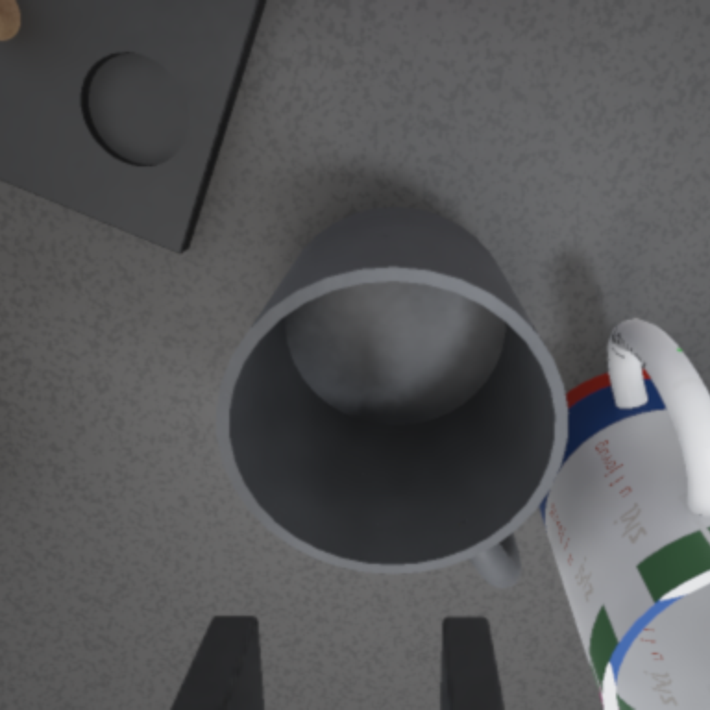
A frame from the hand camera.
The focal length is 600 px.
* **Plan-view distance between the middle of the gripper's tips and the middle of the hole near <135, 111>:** 120 mm
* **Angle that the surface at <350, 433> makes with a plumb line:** 0 deg
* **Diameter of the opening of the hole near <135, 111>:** 31 mm
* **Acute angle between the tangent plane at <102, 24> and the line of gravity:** 90 deg
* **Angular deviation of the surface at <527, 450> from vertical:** 0 deg
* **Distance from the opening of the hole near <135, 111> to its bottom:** 5 mm
